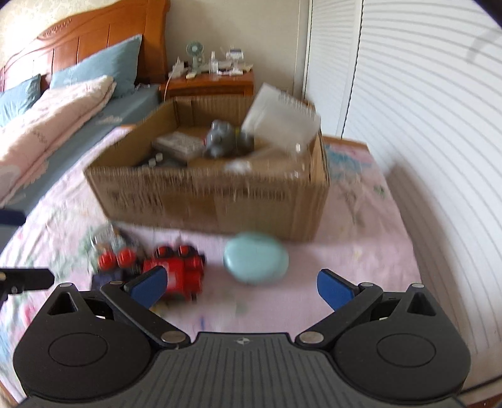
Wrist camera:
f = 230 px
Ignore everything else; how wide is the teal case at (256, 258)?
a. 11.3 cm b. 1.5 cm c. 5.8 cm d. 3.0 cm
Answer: c
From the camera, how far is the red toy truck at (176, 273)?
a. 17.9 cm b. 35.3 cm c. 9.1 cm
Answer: a
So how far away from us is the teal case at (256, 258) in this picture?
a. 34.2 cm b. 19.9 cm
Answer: b
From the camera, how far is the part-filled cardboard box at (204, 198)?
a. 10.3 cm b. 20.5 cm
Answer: b
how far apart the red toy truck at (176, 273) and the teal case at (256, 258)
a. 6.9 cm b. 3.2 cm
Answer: a
